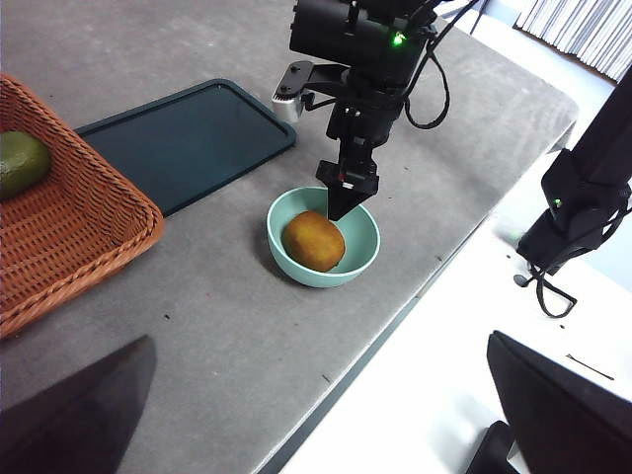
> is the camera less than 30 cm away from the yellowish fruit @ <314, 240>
No.
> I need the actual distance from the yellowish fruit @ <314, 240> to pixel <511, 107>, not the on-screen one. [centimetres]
57.5
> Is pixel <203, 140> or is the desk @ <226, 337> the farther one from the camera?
pixel <203, 140>
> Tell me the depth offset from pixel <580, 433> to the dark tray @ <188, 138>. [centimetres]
48.4
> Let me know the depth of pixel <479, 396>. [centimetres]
43.8
